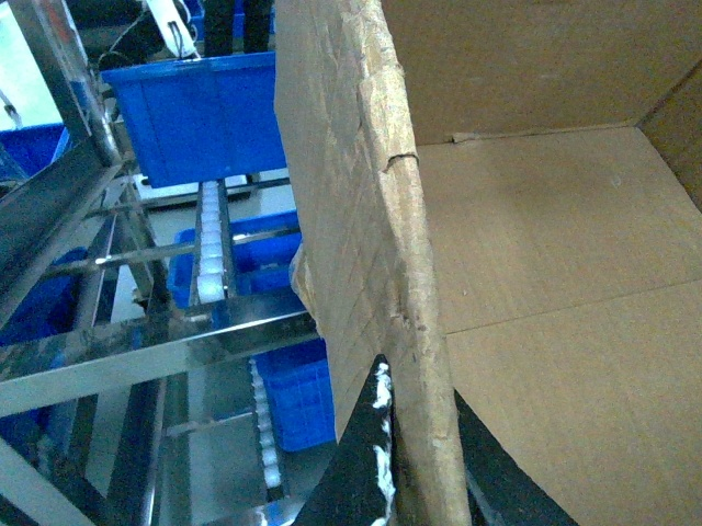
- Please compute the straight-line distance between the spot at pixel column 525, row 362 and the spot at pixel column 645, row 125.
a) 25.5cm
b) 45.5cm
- a)
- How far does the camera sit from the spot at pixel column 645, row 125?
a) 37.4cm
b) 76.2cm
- a)
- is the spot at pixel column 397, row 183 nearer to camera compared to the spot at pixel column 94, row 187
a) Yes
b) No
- a)
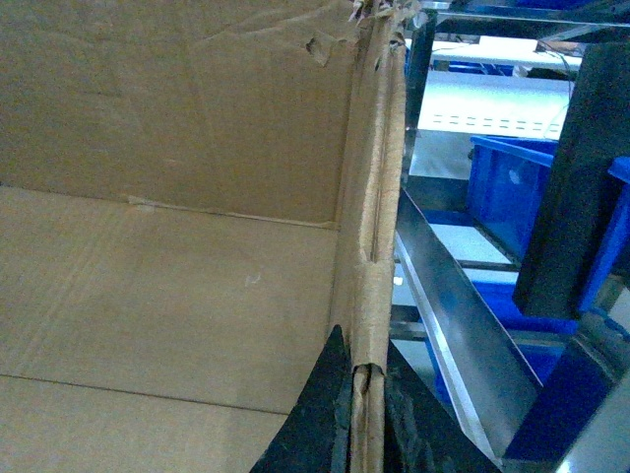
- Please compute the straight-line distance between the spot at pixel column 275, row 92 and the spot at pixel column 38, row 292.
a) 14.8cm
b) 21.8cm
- b)
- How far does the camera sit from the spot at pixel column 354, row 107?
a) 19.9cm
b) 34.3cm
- a)
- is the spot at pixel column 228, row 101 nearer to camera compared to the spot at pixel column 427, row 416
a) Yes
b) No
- b)
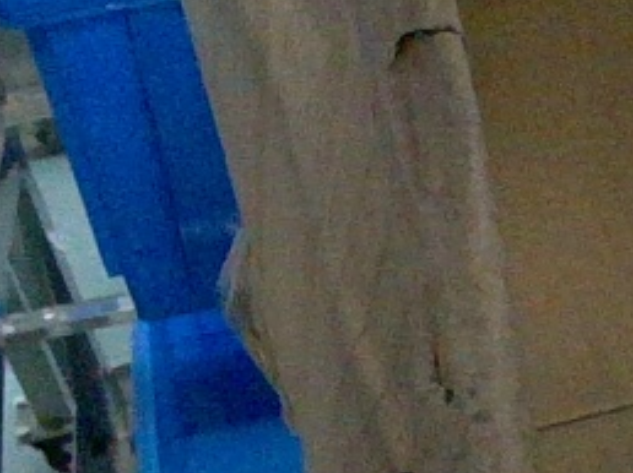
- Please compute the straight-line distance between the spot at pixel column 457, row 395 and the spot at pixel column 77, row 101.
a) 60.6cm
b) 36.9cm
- b)
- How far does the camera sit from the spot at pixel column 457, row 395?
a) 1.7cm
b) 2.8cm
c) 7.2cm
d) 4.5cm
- c)
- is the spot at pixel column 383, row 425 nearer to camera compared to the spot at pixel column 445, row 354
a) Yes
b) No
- b)
